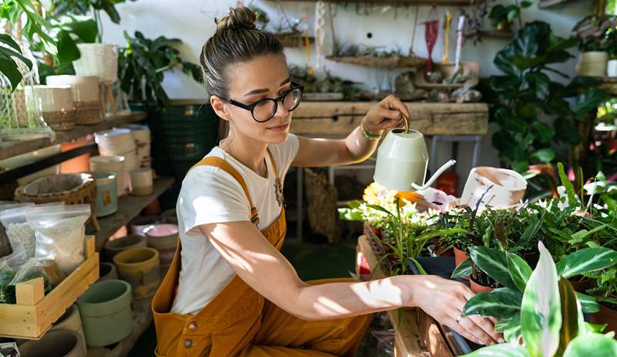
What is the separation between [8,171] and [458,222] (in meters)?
2.09

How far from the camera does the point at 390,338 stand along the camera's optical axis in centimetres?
120

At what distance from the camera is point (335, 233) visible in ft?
10.6

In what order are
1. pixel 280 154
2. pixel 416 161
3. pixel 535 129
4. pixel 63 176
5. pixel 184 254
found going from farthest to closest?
1. pixel 535 129
2. pixel 63 176
3. pixel 280 154
4. pixel 184 254
5. pixel 416 161

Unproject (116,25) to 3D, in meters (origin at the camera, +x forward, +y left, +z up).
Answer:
(3.40, 1.56, 1.24)

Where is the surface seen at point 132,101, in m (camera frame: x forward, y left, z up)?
(3.20, 1.35, 0.59)

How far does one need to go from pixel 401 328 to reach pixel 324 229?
7.35 ft

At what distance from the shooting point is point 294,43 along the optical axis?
3.40 meters

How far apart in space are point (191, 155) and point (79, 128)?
43.8 inches

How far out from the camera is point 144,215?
9.87 feet

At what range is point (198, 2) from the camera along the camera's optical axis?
339cm

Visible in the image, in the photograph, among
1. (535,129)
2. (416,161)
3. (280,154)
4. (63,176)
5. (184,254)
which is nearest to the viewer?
(416,161)

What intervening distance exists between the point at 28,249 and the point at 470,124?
9.20 feet

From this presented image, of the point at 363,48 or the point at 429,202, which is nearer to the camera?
the point at 429,202

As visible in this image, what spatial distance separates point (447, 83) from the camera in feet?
11.0

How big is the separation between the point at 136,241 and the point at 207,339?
1.42 metres

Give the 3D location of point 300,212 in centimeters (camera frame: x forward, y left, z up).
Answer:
(319, 6, -26)

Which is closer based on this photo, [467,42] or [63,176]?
[63,176]

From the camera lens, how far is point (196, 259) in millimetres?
1161

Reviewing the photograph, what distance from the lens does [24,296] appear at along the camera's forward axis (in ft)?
3.64

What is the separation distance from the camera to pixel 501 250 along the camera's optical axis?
2.46ft

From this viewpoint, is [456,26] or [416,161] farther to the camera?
[456,26]

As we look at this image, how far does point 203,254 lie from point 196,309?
16 centimetres
